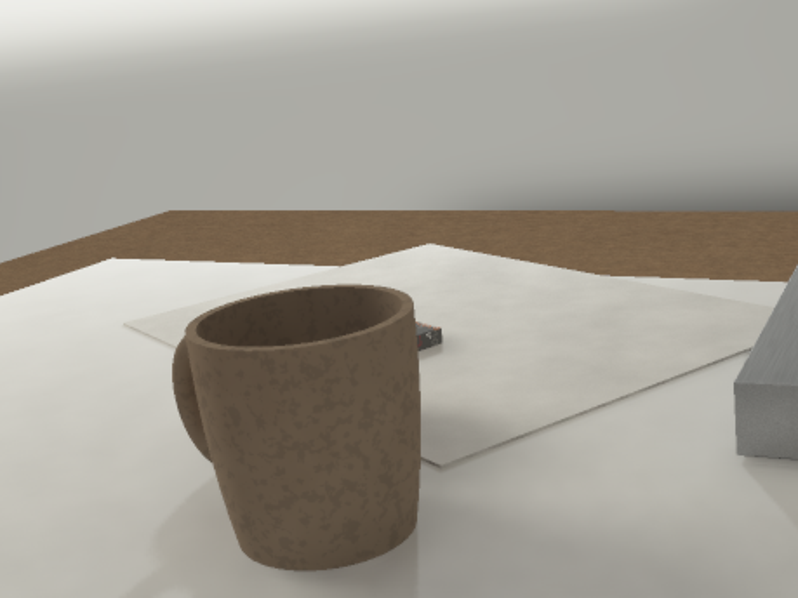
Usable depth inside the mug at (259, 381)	8.9 centimeters
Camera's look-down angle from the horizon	15°
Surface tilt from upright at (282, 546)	10°
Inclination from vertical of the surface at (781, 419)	0°
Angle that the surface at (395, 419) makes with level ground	86°
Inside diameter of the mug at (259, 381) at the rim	8.3 centimeters
